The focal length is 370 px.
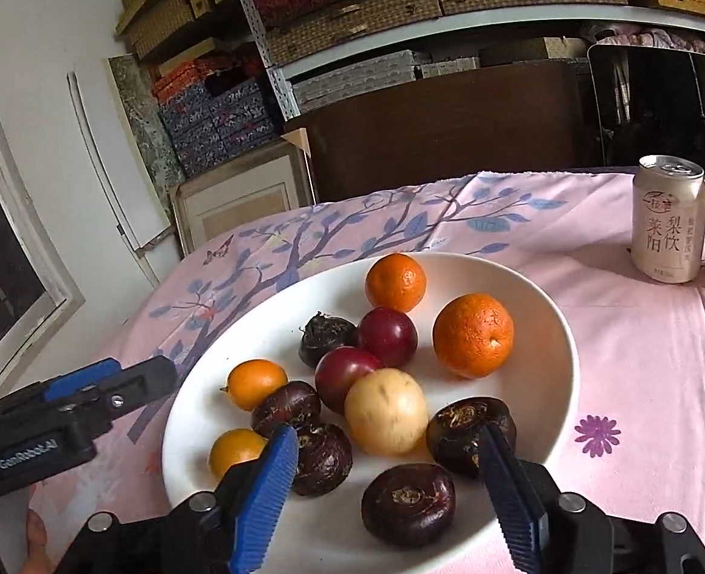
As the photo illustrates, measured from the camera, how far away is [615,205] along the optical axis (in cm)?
32.3

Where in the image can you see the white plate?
(543, 310)

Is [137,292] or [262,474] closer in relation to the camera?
[262,474]

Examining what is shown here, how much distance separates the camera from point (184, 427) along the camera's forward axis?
0.714ft

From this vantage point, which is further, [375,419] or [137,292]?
[137,292]

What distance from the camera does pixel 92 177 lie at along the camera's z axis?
110.7 centimetres

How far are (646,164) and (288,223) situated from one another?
0.467 m

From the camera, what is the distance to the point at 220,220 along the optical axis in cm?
131.9

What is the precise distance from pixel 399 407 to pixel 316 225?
14.82 inches

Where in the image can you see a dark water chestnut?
[408, 505]

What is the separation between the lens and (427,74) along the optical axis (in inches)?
37.98

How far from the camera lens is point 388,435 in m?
0.162

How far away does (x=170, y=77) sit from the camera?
1.241 metres

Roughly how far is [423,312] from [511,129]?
86.2 cm

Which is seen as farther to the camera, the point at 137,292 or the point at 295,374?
the point at 137,292

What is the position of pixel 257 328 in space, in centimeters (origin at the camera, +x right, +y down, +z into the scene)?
(-7.9, 3.3, 30.1)

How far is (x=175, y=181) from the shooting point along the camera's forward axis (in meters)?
1.446

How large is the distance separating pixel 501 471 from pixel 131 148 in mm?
1611

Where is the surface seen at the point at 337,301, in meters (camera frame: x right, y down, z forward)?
(-0.013, 0.012, 0.313)
